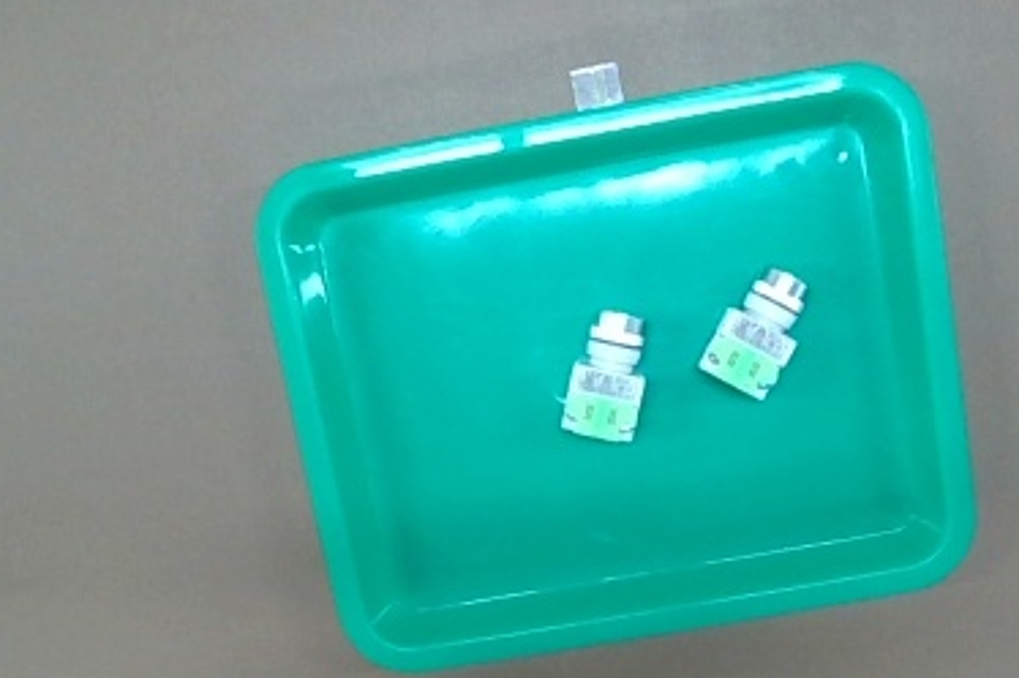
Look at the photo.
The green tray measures 33.0 cm across.
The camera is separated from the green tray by 54.7 cm.
